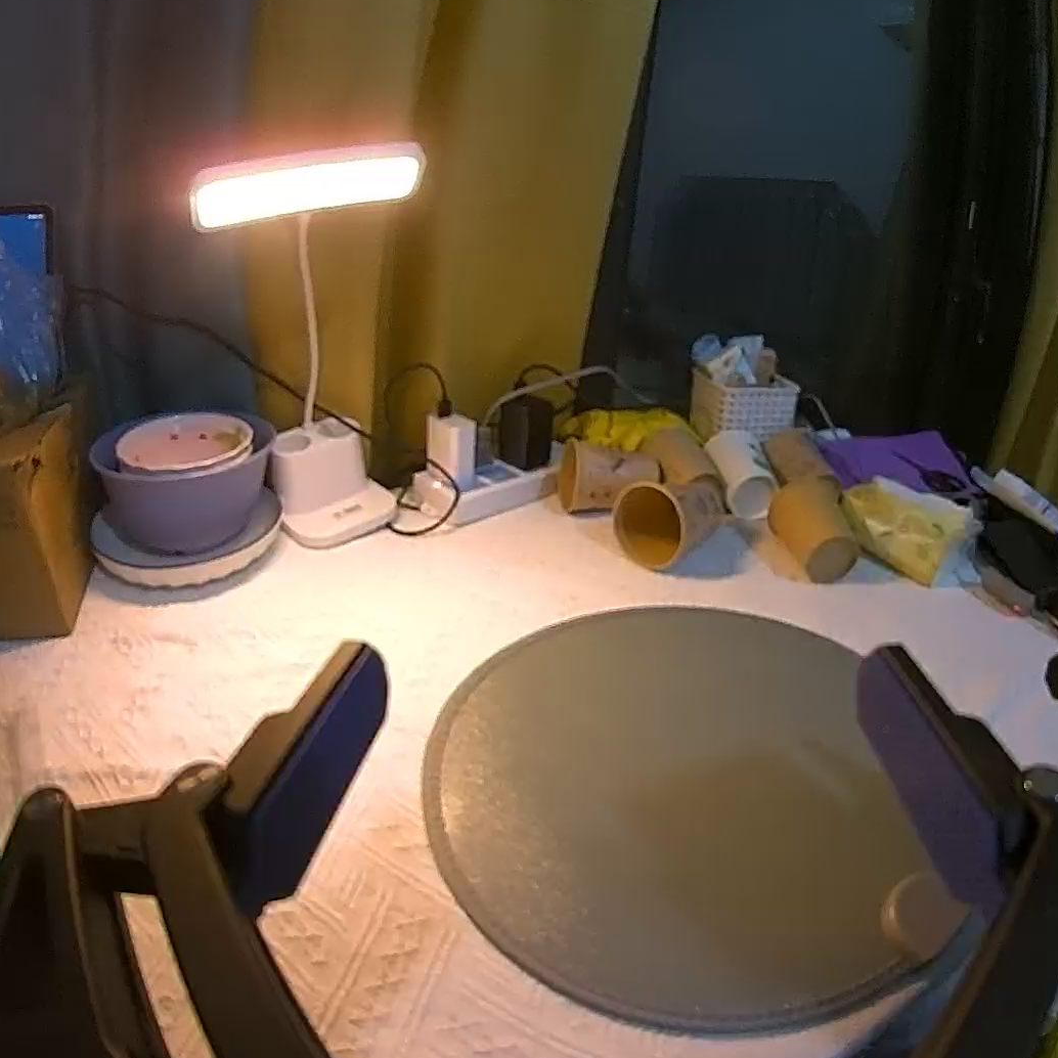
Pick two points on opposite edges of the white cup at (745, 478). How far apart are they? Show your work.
Real size ~ 9.9 cm
Opposite edges: (727, 431), (761, 517)
Apparent size = sqrt((761 - 727)**2 + (517 - 431)**2) = 92 px
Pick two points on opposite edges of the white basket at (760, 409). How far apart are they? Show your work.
Real size ~ 12.0 cm
Opposite edges: (692, 403), (796, 412)
Apparent size = sqrt((796 - 692)**2 + (412 - 403)**2) = 104 px
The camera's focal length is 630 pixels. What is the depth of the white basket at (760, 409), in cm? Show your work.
Distance = focal length * real size / apparent size = 630 * 12.0 / 104 = 72.7 cm
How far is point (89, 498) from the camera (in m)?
0.37
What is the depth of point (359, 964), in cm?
18.3
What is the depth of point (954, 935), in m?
0.20
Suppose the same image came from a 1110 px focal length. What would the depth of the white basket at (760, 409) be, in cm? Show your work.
Distance = focal length * real size / apparent size = 1110 * 12.0 / 104 = 128.1 cm
